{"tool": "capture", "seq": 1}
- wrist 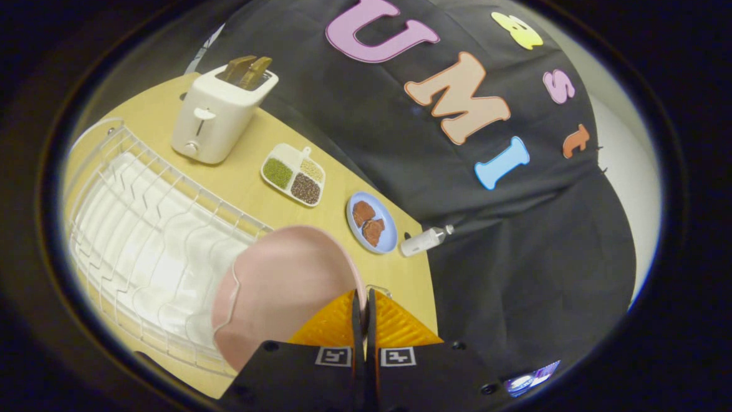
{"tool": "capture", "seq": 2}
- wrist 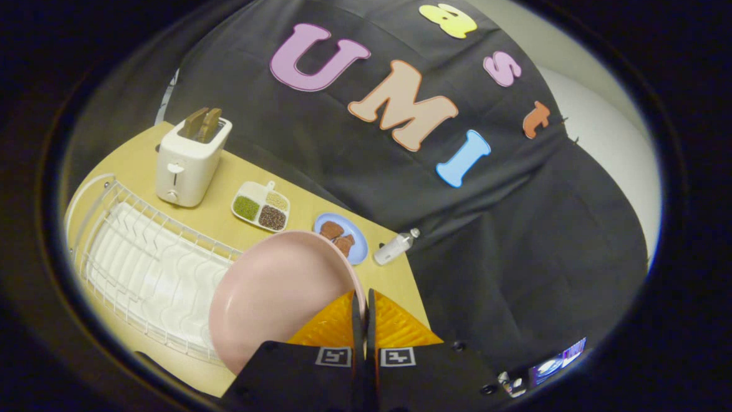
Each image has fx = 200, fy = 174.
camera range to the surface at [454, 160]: 866 millimeters
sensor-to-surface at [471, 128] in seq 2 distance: 769 millimeters
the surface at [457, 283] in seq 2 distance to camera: 979 millimeters
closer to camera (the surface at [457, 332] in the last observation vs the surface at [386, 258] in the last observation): the surface at [386, 258] in the last observation
